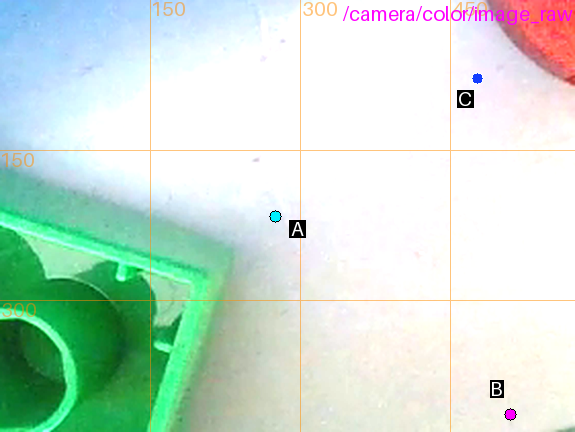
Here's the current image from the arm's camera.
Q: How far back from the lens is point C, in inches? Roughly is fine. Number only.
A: 4
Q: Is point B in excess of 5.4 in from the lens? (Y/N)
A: N.
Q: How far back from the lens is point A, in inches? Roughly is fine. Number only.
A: 4
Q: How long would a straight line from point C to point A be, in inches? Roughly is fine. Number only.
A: 1
